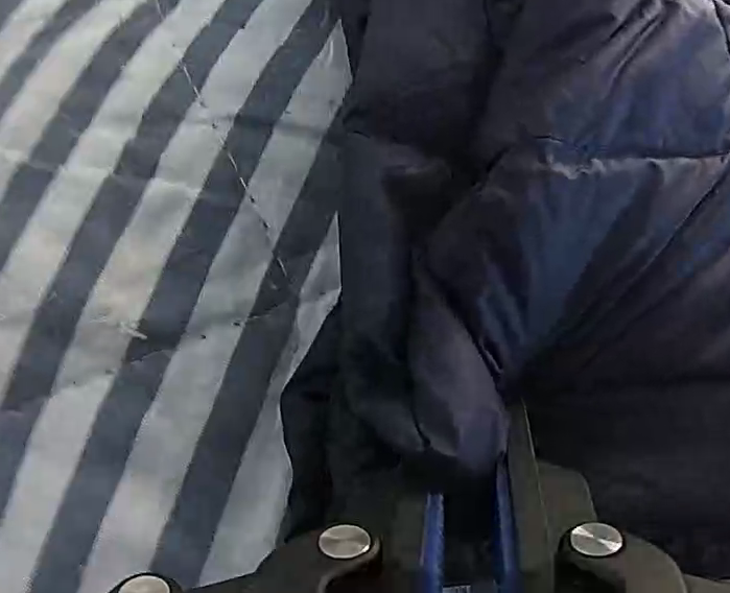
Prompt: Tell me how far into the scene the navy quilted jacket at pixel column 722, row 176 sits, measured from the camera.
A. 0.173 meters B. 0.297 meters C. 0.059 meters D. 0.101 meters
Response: D

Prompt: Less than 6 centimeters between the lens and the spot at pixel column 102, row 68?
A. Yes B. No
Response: B

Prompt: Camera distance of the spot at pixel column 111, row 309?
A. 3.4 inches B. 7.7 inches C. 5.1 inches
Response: C

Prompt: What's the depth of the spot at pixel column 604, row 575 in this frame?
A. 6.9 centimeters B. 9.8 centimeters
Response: A

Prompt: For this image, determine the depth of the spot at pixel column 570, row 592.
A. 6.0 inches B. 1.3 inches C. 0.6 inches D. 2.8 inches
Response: D

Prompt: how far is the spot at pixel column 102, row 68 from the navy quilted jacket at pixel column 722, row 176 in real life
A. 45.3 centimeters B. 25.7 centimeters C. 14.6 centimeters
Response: C

